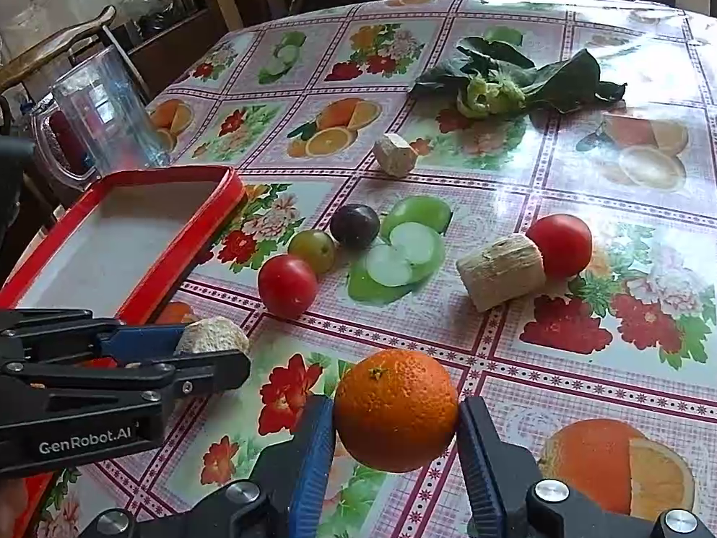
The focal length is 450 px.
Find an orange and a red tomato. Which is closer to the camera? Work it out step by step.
Orange: at (395, 407), depth ~ 11.0 cm
Red tomato: at (563, 237), depth ~ 19.3 cm
Compare the depths: 11.0 < 19.3
Closer to the camera: orange
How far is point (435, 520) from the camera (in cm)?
14.8
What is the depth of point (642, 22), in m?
0.331
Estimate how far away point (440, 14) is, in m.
0.402
